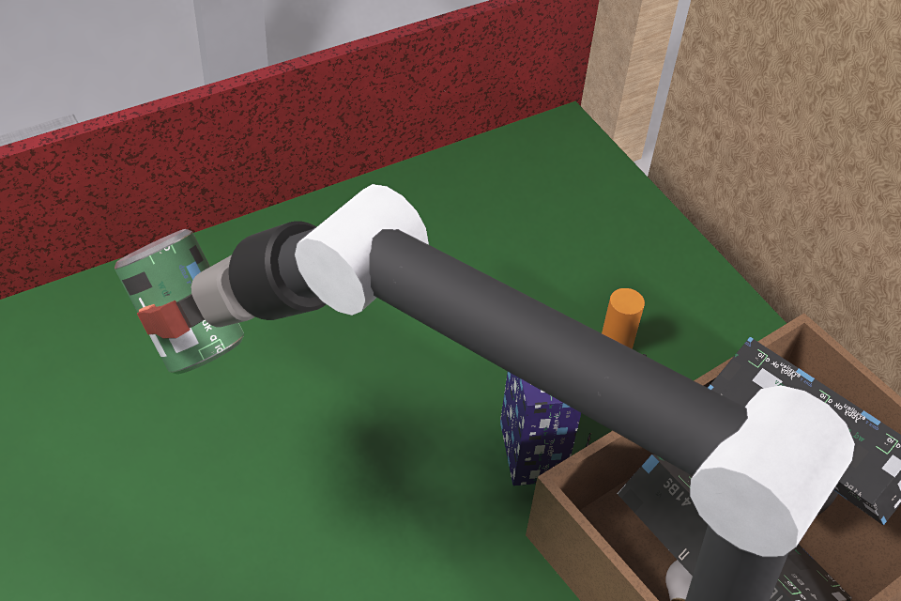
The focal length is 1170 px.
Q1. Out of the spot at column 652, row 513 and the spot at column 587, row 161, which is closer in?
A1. the spot at column 652, row 513

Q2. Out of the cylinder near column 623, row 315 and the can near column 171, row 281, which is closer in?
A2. the can

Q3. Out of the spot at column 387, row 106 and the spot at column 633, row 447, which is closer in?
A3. the spot at column 633, row 447

